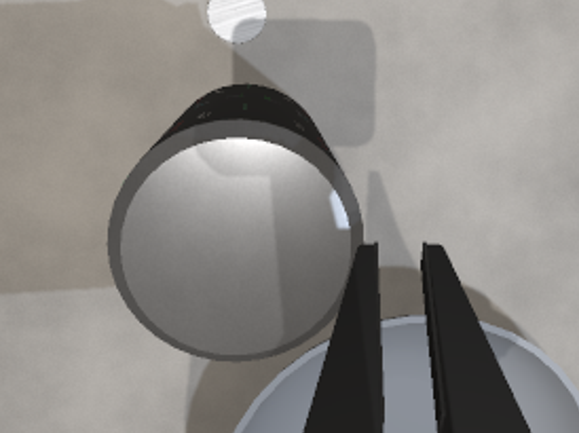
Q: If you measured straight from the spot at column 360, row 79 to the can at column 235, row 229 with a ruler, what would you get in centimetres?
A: Approx. 13.5 centimeters.
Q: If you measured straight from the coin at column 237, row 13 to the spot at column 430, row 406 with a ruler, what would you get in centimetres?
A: Approx. 20.2 centimeters.
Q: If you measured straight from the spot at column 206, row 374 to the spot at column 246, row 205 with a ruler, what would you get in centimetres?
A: Approx. 16.7 centimeters.
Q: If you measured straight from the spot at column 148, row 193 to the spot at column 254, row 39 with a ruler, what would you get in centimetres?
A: Approx. 13.0 centimeters.
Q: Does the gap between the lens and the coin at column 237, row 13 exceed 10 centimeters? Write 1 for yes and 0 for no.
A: 1
